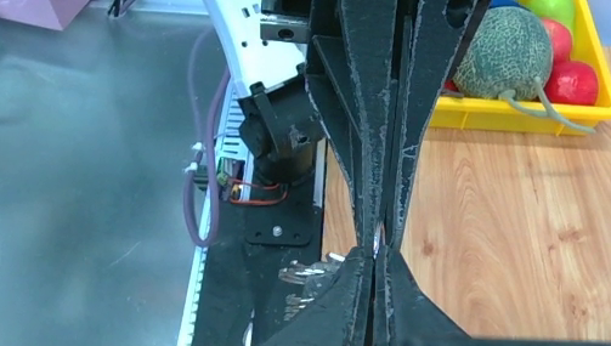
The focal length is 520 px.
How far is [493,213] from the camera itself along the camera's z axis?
579mm

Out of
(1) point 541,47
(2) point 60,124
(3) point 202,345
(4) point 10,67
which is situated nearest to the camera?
(3) point 202,345

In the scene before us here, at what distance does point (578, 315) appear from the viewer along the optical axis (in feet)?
1.664

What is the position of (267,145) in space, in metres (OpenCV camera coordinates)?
(-0.033, -0.026, 0.501)

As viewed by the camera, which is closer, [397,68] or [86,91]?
[397,68]

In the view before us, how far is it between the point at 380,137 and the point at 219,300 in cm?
41.4

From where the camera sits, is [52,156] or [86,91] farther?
[86,91]

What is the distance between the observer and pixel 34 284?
54.7cm

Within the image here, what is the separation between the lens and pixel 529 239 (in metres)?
0.559

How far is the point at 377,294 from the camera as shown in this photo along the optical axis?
0.107m

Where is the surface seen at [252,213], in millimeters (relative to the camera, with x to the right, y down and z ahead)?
(-56, 44, 580)

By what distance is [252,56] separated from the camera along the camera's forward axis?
1.556 ft

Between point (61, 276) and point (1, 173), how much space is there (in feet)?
0.511

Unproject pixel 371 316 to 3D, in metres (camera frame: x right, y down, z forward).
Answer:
(0.013, 0.027, 0.098)

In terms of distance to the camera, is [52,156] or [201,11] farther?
[201,11]

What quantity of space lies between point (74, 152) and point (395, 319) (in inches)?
24.23

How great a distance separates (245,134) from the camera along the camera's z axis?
52.8 centimetres

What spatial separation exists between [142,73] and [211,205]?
8.90 inches

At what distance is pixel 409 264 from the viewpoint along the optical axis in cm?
54.8

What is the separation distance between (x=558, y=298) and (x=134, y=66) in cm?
58.9

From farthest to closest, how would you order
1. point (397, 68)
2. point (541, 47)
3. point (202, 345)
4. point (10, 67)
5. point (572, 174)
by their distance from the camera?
point (10, 67)
point (572, 174)
point (541, 47)
point (202, 345)
point (397, 68)

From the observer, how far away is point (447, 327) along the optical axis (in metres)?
0.087
